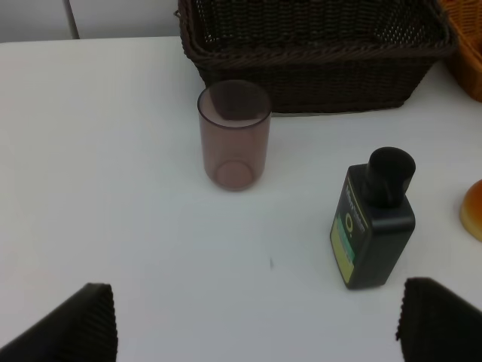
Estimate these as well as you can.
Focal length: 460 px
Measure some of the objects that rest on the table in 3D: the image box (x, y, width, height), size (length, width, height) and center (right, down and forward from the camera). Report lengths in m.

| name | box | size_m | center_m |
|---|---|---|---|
| black bottle | [331, 147, 85, 142] | [0.063, 0.032, 0.136] | [0.103, 0.034, 0.370] |
| translucent brown cup | [198, 80, 73, 111] | [0.065, 0.063, 0.095] | [-0.007, -0.040, 0.453] |

